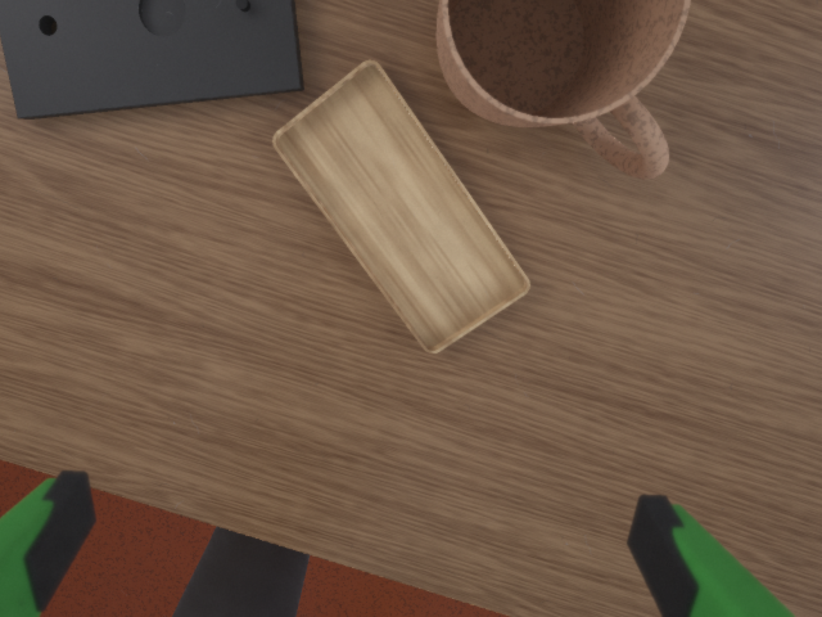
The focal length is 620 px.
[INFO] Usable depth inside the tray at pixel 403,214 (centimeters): 0.8 centimetres
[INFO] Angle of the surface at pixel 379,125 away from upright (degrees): 90 deg
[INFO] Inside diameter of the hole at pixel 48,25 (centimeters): 1.0 centimetres
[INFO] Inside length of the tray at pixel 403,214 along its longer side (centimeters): 14.4 centimetres
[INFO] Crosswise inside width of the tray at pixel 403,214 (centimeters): 6.5 centimetres
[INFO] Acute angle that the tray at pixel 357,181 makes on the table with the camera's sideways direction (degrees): 55 deg
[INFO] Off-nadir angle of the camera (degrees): 14 deg
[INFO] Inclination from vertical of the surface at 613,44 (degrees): 4 deg
